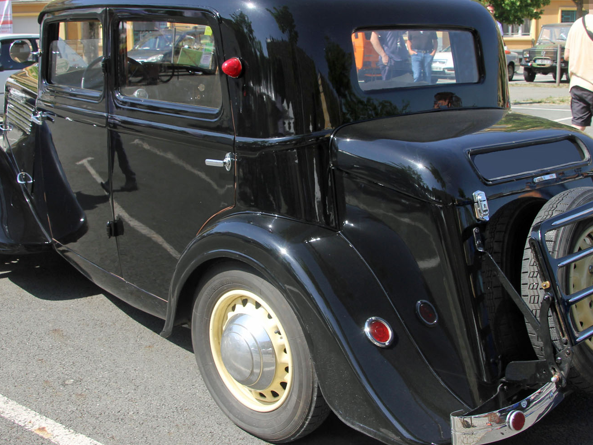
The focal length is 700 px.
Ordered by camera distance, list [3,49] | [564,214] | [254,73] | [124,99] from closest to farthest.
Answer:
[564,214] < [254,73] < [124,99] < [3,49]

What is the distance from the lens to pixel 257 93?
275 centimetres

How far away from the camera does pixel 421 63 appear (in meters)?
3.09

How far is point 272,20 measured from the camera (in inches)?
107

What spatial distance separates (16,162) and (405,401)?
3.09m

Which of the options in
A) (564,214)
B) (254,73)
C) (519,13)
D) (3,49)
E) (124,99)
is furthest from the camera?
(519,13)

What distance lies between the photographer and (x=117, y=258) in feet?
11.7

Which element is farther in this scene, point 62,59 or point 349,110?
point 62,59

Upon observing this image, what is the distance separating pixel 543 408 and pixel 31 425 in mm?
2012

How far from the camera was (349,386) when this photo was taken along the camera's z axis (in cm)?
235

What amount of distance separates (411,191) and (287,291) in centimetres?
56

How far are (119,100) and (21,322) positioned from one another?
58.8 inches

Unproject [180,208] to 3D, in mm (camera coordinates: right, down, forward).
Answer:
(-520, -64, 3121)

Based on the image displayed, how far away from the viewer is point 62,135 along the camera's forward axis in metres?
3.82

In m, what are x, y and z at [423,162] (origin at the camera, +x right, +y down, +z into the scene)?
(0.43, -0.21, 2.39)

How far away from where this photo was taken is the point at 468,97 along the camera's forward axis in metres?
3.20

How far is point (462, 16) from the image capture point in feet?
10.8

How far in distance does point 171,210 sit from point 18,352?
3.95 feet

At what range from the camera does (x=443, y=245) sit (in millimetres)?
2359

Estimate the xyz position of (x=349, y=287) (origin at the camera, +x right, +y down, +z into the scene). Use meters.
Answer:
(0.18, 0.23, 2.44)

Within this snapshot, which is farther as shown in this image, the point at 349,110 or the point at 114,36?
the point at 114,36

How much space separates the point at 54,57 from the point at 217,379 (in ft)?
7.18

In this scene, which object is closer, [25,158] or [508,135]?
[508,135]
